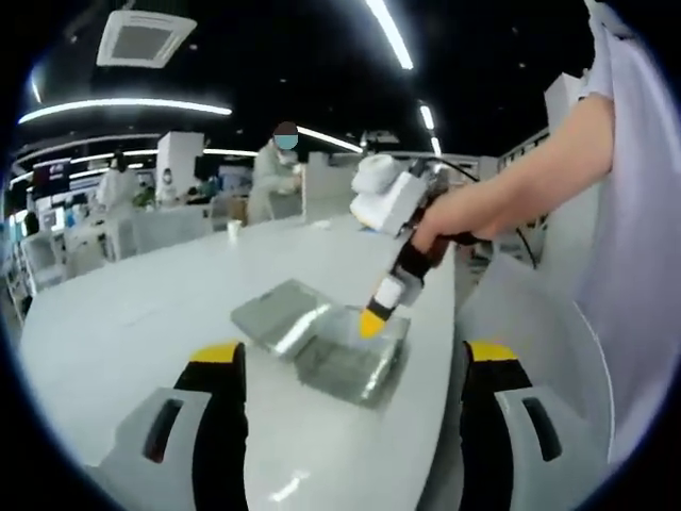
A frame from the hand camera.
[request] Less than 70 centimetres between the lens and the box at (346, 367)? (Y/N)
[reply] Y
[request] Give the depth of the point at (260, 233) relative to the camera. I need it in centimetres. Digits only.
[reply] 115.5
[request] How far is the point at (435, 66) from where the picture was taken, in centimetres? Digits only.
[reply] 223.1
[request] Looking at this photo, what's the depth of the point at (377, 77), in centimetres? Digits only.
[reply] 274.2
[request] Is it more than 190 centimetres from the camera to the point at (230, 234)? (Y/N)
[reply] N
